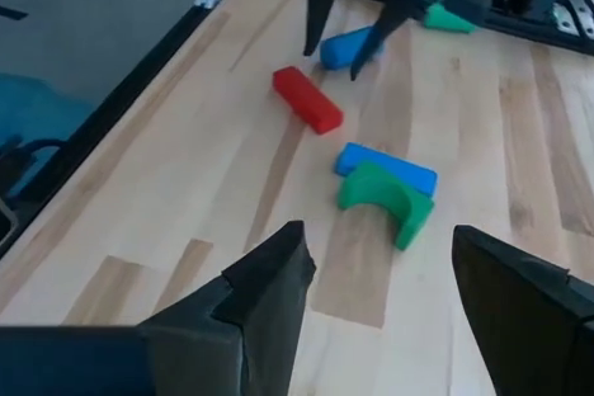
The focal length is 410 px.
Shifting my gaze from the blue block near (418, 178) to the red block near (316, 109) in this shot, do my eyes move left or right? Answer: left
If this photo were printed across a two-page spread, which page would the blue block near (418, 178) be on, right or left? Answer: right
